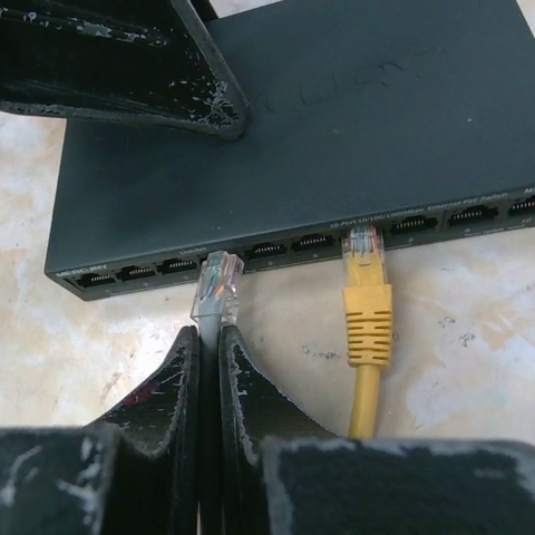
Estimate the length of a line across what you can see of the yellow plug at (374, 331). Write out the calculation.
True size: about 1.2 cm
Opposite edges: (346, 332), (391, 331)
Size in pixels = sqrt((391 - 346)^2 + (332 - 331)^2) = 45 px
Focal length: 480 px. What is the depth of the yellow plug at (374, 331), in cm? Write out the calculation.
Distance = focal length * true size / size in pixels = 480 * 1.2 / 45 = 12.8 cm
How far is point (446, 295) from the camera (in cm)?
14.1
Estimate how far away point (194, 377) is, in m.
0.104
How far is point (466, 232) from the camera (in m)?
0.143
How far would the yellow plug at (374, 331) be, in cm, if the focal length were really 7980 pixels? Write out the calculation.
Distance = focal length * true size / size in pixels = 7980 * 1.2 / 45 = 212.8 cm
